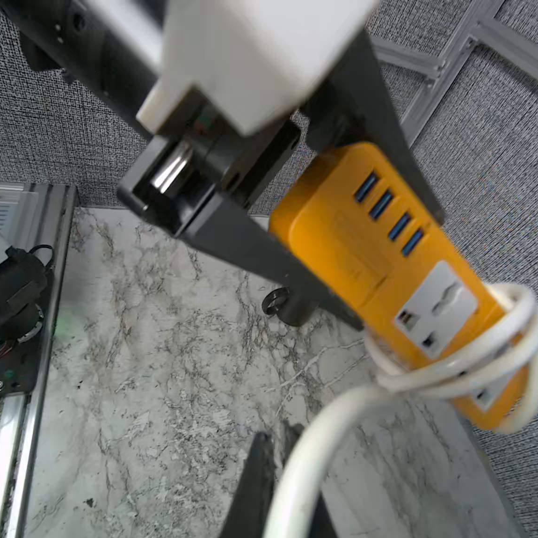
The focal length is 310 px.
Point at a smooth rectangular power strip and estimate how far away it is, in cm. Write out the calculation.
Location: (350, 219)
Opposite edges: (337, 295), (433, 218)
Size in the image = √((433 − 337)² + (295 − 218)²) = 123 px
True size ≈ 4.8 cm
Distance = focal length × true size ÷ size in the image = 310 × 4.8 ÷ 123 = 12.1 cm
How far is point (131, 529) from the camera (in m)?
0.385
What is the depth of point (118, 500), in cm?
39.7
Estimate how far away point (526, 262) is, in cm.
56.8
